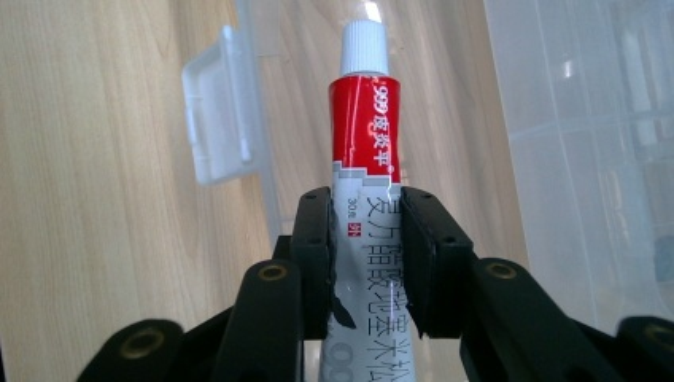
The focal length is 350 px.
* **range to the red-and-white tube at (364, 167):** 98 mm.
* **the spot at pixel (549, 123) z-depth:** 290 mm.
* **estimated 3D distance, the red-and-white tube at (364, 167) to the spot at pixel (670, 202):** 360 mm.
